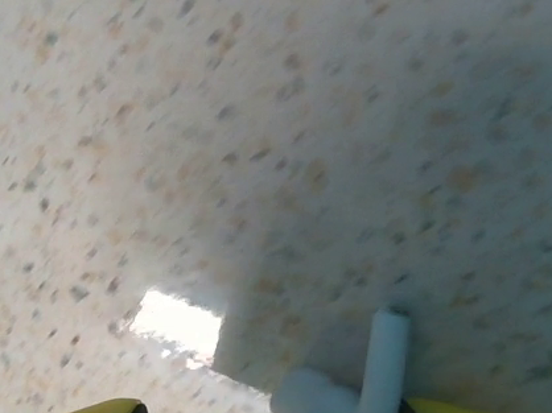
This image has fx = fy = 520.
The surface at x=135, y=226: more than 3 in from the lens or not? Yep
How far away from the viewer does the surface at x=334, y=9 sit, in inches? About 3.4 in
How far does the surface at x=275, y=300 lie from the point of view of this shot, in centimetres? About 9.8 cm
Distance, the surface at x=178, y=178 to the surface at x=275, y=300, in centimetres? About 3.0 cm
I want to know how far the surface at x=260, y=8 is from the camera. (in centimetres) About 9.0 cm
